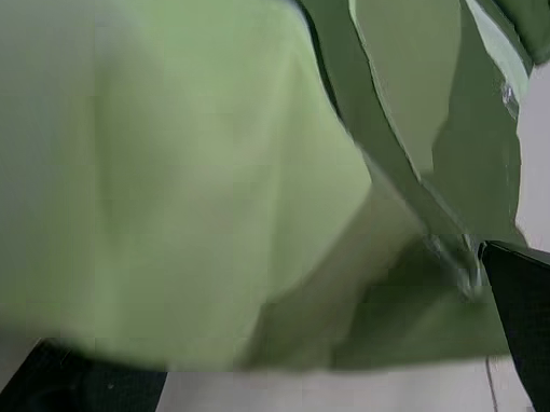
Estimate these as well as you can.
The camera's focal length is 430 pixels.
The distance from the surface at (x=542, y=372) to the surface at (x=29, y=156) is 4 inches.
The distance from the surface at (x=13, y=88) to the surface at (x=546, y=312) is 4 inches.
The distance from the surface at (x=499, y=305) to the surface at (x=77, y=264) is 3 inches.
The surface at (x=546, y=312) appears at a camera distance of 3 inches.
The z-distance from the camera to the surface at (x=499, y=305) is 3 inches.
